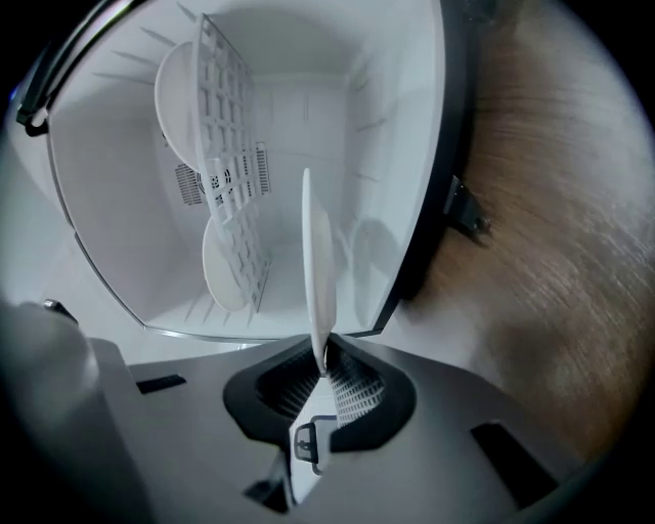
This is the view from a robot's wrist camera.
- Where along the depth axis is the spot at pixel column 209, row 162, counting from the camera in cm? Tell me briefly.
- I'd say 10.8 centimetres.
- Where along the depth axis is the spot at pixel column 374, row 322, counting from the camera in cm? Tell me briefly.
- I'd say 20.5 centimetres.
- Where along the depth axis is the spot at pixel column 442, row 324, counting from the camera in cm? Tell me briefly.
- I'd say 14.0 centimetres.
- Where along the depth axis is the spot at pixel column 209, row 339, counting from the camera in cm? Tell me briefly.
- I'd say 20.1 centimetres.
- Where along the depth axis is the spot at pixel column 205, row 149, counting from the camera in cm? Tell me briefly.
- I'd say 9.9 centimetres.
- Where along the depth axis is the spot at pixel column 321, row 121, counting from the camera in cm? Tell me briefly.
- I'd say 21.2 centimetres.
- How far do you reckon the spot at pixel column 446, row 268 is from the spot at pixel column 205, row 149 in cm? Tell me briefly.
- Somewhere around 25.9 centimetres.
